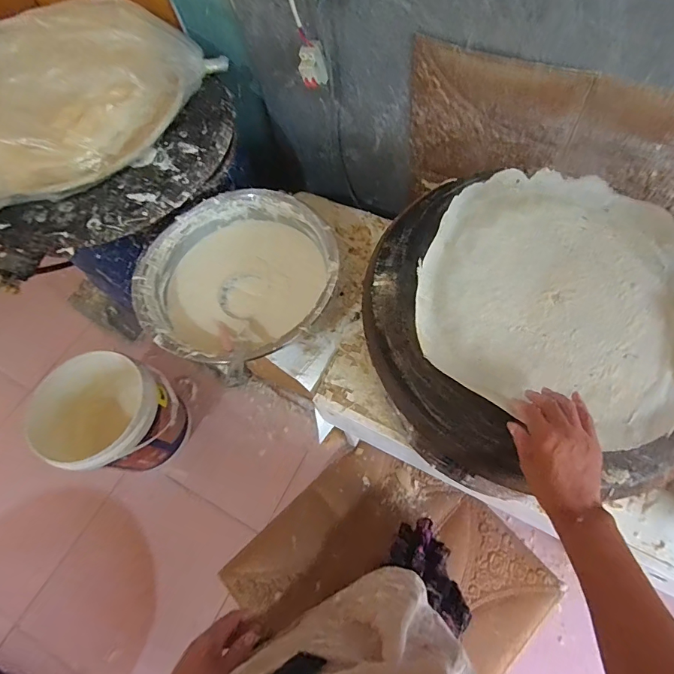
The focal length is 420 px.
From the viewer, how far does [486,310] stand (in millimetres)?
614

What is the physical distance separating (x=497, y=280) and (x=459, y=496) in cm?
88.0

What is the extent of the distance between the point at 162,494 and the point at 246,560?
13.47 inches

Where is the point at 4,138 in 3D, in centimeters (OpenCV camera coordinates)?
(-62.8, -38.3, 84.0)

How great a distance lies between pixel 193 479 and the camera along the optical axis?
4.762ft

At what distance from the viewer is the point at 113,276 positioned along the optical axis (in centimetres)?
114.4

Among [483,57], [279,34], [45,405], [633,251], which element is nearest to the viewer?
[633,251]

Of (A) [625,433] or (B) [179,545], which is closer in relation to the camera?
(A) [625,433]

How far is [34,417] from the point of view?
51.23 inches

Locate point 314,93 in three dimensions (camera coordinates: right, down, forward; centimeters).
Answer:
(-5.5, -62.5, 103.6)

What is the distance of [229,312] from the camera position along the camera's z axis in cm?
94.4

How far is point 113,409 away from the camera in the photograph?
4.797 ft

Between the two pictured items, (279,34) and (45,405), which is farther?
(45,405)

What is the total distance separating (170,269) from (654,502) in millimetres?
1086

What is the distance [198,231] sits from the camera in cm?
100.9

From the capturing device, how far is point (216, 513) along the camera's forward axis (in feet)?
4.623

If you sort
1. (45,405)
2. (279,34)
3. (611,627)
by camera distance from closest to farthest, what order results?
(611,627) → (279,34) → (45,405)

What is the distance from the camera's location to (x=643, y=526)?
2.403 feet

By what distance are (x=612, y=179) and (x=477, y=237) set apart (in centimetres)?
38.5

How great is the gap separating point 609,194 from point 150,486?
147.7 centimetres

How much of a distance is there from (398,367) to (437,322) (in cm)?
8.8

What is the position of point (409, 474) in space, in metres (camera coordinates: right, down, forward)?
(0.235, 0.423, 1.336)
